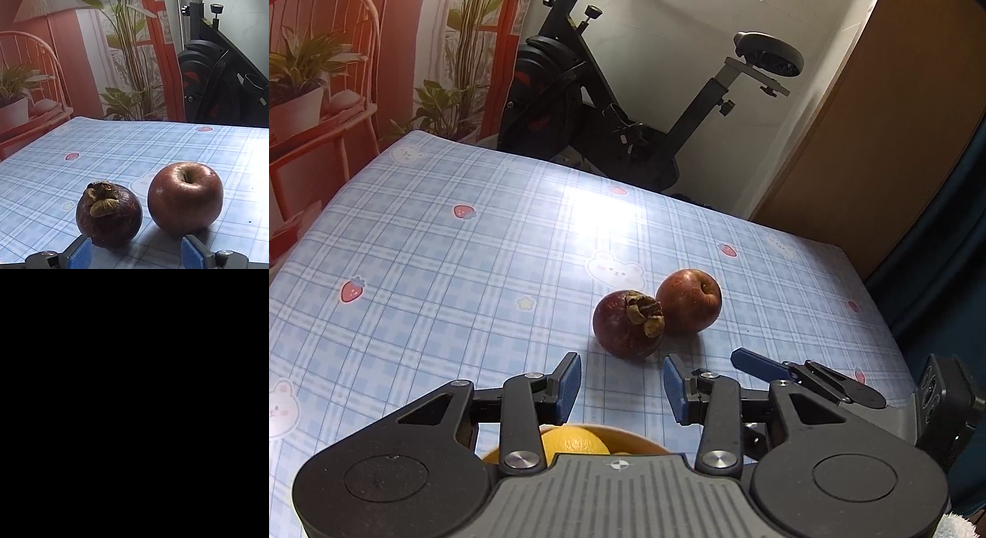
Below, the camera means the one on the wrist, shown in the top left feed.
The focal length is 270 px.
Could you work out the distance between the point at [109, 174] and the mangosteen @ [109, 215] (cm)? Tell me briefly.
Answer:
About 15.8 cm, straight-line.
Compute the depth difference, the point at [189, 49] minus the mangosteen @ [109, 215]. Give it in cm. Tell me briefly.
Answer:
97.5 cm more distance.
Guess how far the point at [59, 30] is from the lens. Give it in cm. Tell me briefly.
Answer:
It's 89.0 cm away.
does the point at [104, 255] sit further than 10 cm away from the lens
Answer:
yep
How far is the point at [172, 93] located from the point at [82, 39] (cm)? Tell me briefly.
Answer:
Approximately 45.3 cm.
